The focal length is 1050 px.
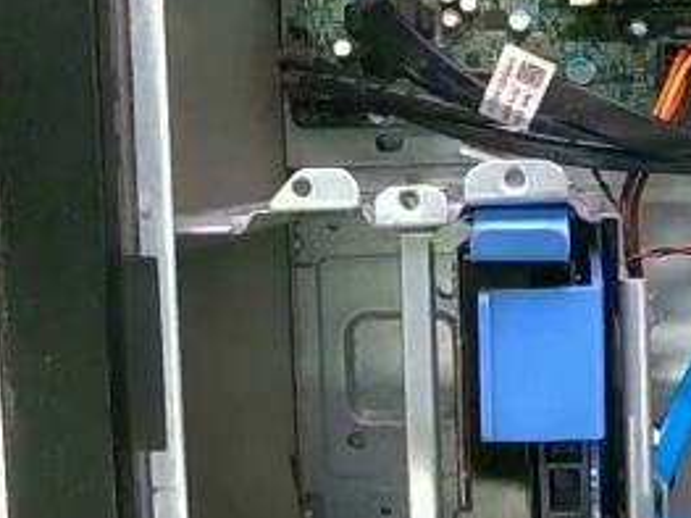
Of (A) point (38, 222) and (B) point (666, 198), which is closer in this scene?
(A) point (38, 222)

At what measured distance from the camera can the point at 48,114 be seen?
0.17 m

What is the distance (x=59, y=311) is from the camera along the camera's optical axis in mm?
175

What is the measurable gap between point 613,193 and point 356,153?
95 mm

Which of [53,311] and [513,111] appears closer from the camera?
[53,311]

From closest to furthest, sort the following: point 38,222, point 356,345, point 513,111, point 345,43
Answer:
point 38,222 < point 513,111 < point 345,43 < point 356,345

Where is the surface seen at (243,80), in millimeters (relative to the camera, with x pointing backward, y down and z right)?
(-276, -46, -26)

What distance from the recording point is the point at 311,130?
33.2 cm

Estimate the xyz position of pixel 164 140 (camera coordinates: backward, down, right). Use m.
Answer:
(-0.176, -0.019, -0.029)

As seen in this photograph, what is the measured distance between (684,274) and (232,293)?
0.466 feet

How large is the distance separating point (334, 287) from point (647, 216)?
10.2 centimetres

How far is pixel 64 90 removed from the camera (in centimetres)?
17.2

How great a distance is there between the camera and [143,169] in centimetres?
17.7

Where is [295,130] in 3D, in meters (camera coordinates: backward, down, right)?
(-0.333, -0.040, -0.015)

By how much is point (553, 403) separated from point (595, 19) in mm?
162

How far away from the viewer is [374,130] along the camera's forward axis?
1.084 feet

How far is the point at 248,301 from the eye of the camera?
0.966ft

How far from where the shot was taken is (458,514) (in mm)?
187

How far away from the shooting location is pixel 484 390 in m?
0.18

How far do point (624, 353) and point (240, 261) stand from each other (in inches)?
5.13

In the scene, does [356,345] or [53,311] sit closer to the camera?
[53,311]

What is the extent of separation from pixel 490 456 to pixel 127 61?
0.09 meters

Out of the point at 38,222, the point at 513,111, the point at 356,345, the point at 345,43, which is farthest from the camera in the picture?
the point at 356,345
